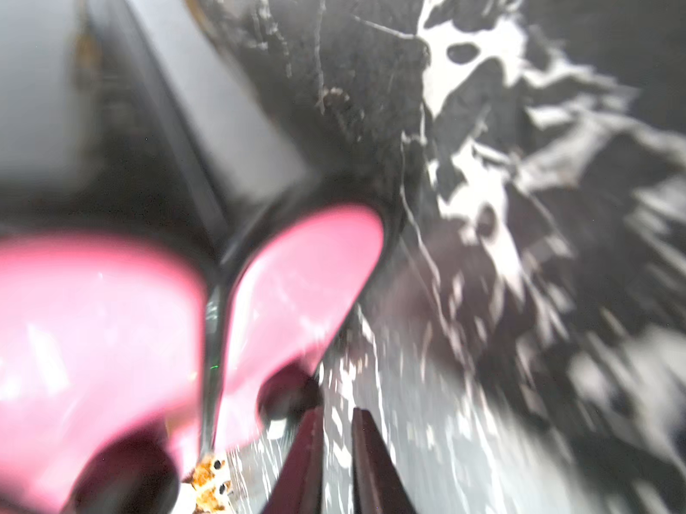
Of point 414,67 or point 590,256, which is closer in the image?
point 590,256

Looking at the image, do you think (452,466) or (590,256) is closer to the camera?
(590,256)

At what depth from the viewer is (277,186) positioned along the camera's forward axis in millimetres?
78

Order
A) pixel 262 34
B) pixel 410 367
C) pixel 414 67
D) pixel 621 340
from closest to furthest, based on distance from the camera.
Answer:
pixel 621 340, pixel 414 67, pixel 410 367, pixel 262 34

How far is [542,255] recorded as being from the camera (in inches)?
2.80

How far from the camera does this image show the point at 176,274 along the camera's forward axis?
6.2 centimetres

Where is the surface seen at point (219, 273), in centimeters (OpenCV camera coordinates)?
(-3.0, 0.4, 6.8)

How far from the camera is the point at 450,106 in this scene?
0.274 ft

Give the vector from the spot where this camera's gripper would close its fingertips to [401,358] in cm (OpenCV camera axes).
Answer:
(2.4, -1.4, 2.1)

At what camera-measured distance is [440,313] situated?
0.10m

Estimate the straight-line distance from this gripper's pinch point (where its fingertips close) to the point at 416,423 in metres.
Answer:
0.04

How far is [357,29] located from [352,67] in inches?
0.44

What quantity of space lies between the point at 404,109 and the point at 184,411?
12.2cm

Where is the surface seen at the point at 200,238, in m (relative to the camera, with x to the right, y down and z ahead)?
(-0.034, -0.004, 0.067)

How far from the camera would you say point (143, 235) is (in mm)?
58

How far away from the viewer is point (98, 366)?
0.214ft

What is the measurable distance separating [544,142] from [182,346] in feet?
0.34

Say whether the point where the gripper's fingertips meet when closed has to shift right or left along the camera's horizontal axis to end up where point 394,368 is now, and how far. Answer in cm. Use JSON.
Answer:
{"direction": "right", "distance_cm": 2.2}

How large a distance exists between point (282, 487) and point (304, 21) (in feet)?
0.52

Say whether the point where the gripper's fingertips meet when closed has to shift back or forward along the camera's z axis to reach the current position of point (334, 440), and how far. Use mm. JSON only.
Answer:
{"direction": "forward", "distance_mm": 77}

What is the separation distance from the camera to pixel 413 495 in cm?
6.3

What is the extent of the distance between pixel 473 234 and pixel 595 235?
0.03 metres

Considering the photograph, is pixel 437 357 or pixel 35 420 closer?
pixel 35 420

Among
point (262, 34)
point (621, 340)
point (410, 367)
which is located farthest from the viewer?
point (262, 34)

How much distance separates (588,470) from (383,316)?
7.0 cm

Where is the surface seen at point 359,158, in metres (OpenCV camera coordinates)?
(0.007, -0.037, 0.116)

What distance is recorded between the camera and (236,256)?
0.07m
